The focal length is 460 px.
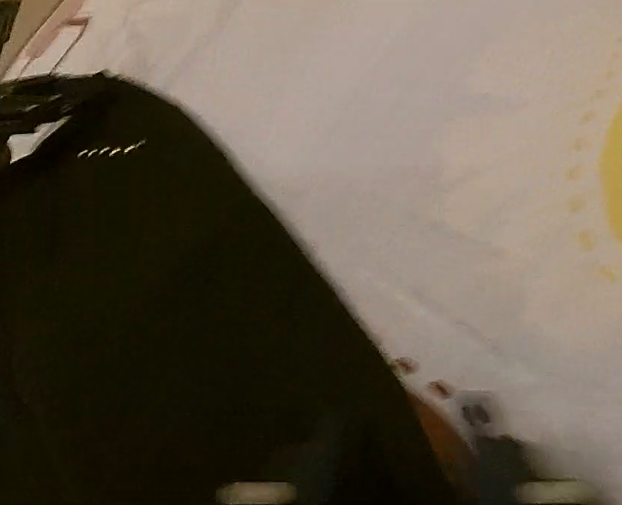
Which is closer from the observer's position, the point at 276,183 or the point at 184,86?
the point at 276,183

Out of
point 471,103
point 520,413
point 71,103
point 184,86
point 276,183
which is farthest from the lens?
point 71,103

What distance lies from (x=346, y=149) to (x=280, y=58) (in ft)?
0.285

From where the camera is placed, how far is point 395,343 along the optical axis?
0.446 ft

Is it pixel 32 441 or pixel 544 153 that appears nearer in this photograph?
pixel 544 153

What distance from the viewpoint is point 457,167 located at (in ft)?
0.482

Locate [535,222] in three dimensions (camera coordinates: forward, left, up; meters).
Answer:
(0.125, -0.065, 0.010)

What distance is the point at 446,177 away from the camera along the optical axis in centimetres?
14.8

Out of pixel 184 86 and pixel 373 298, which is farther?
pixel 184 86

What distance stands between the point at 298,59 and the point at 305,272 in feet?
0.385

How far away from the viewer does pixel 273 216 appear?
0.183 metres

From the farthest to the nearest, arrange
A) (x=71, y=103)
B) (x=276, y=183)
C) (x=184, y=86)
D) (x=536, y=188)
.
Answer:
(x=71, y=103) → (x=184, y=86) → (x=276, y=183) → (x=536, y=188)

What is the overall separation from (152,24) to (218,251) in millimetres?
302

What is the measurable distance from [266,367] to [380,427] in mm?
46

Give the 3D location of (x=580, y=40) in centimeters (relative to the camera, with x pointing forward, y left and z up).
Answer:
(13.9, -9.5, 8.3)

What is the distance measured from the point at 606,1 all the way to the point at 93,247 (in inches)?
10.78

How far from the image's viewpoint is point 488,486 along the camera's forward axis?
79 mm

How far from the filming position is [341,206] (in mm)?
167

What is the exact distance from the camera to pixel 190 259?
197 mm

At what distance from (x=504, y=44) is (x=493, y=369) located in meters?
0.123

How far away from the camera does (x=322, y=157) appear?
0.181 metres

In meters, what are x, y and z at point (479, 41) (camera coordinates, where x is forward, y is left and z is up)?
(0.163, -0.063, 0.086)

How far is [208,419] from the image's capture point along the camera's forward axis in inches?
6.13
